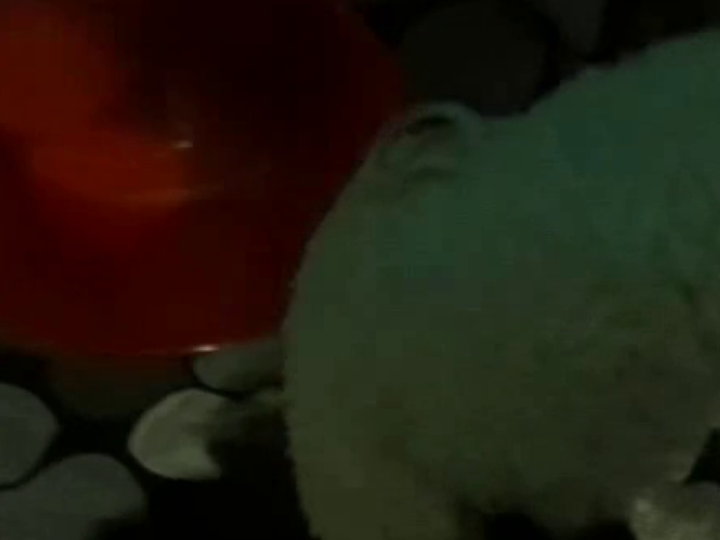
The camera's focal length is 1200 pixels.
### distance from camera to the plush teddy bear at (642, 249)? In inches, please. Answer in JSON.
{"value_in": 5}

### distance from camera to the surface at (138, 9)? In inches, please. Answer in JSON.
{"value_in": 11}

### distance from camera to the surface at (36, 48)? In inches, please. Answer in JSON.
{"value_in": 11}

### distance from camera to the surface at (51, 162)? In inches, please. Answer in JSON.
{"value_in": 12}

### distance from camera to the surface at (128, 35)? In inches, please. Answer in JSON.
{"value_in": 12}

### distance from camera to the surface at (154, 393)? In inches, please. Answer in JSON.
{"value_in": 14}

